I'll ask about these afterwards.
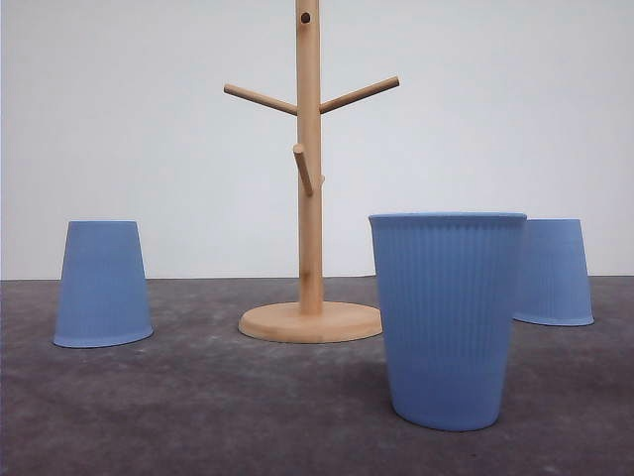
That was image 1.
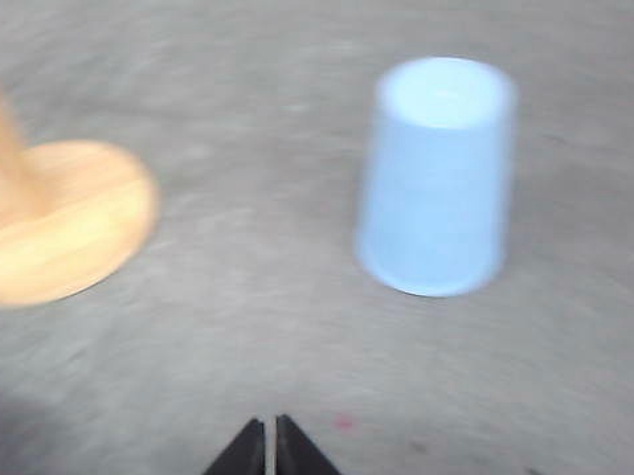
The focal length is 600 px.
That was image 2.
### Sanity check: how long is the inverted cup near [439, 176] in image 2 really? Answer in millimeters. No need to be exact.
128

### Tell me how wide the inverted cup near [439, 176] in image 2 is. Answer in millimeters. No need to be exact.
75

